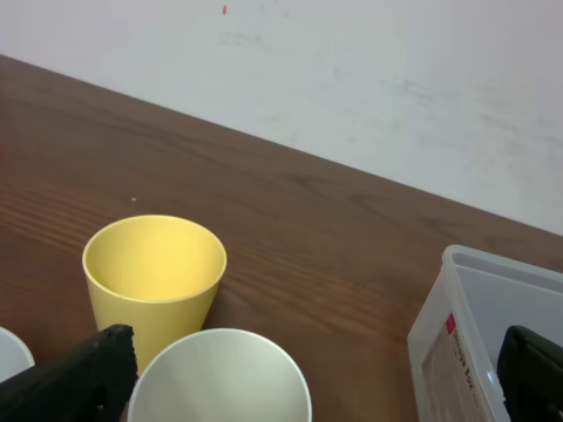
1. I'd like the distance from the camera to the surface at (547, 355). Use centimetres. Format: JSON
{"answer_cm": 7.2}
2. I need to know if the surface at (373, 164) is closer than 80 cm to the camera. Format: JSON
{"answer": true}
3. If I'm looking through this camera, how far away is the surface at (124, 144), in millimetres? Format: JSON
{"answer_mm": 506}
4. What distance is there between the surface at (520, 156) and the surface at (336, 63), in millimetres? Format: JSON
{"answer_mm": 308}
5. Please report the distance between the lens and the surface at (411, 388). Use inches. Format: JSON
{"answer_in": 11.4}
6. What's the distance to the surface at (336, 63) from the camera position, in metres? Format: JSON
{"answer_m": 0.539}
